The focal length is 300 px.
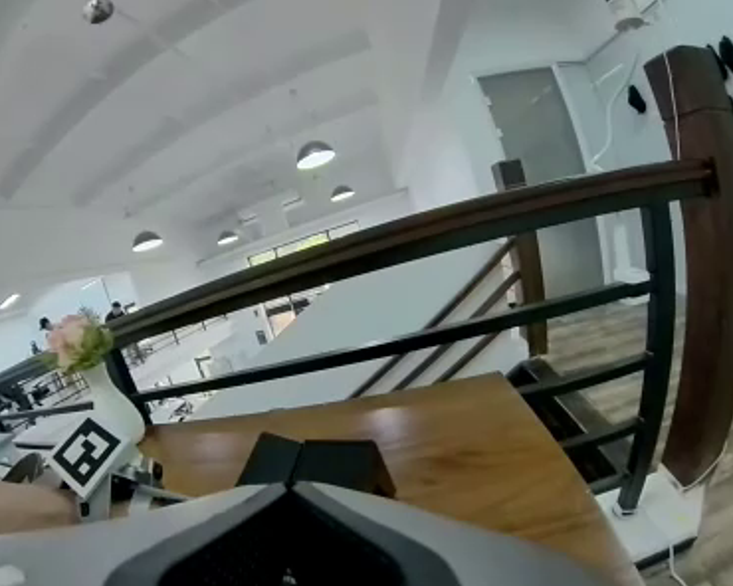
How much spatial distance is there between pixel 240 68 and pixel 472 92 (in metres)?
2.82

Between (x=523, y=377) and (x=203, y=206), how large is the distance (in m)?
6.16

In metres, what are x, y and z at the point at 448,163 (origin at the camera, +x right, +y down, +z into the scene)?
(1.007, -1.544, 3.598)

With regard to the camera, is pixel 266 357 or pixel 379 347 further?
pixel 266 357

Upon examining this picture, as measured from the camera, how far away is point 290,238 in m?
6.06

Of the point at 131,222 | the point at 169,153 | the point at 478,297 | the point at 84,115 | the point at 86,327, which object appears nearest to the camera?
the point at 86,327

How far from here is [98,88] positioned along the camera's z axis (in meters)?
2.42

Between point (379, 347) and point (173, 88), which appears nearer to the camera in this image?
point (379, 347)

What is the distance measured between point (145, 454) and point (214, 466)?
0.25 metres

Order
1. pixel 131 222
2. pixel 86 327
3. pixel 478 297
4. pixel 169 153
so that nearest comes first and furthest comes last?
pixel 86 327
pixel 478 297
pixel 169 153
pixel 131 222

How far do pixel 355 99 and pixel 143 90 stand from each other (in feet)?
10.64

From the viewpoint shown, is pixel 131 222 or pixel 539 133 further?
pixel 131 222

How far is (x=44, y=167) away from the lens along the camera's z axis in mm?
2825

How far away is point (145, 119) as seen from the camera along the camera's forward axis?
3.32 meters

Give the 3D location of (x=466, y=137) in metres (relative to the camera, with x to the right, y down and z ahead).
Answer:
(1.079, -1.619, 3.088)

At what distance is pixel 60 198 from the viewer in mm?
3575

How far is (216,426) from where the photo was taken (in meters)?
0.60

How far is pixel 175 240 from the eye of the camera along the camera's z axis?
5734mm

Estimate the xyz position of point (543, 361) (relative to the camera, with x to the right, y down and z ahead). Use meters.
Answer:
(1.235, 0.429, 1.982)

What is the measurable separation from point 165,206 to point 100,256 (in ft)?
5.49

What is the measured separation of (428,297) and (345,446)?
6.162 ft

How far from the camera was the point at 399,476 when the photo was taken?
1.173ft

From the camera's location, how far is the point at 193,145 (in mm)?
4278
